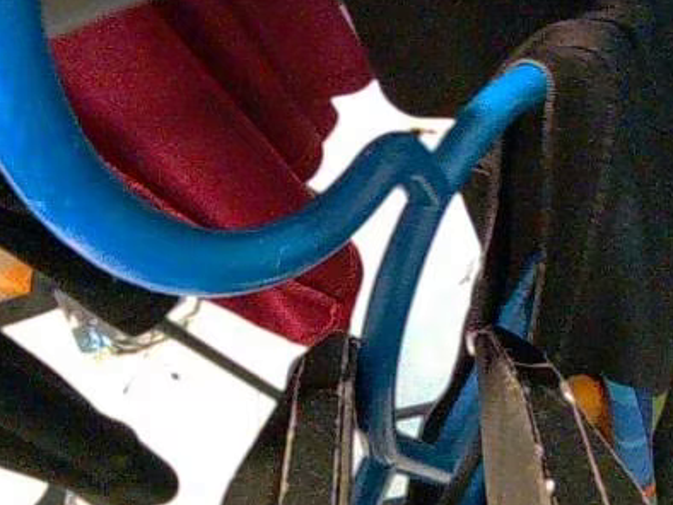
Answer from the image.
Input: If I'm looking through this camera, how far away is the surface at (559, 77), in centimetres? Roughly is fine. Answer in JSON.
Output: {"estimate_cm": 12}
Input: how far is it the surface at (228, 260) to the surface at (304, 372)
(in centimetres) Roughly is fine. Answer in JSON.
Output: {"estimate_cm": 2}
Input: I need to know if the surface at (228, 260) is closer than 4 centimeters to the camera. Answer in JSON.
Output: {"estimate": false}
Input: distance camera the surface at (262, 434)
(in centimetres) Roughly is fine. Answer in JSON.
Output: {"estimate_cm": 8}
